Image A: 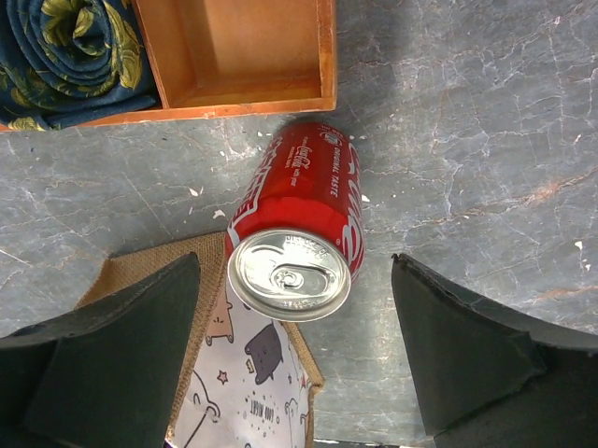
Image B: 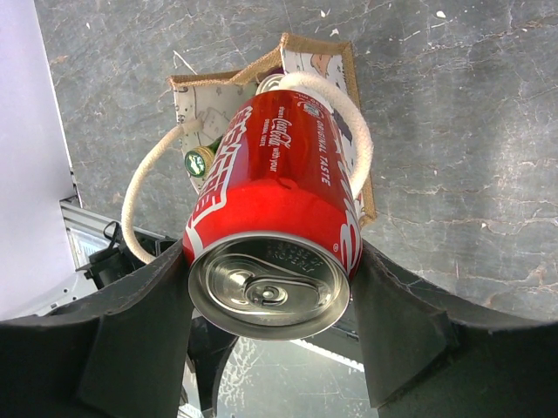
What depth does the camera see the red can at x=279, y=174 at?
10.9 cm.

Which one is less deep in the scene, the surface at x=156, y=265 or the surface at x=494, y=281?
The surface at x=156, y=265.

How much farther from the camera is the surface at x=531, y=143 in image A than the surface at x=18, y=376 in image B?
17.4 cm.

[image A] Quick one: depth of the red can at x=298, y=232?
14.5 cm.

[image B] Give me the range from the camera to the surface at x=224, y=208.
10.5 cm.

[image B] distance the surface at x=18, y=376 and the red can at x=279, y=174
7.9 cm.

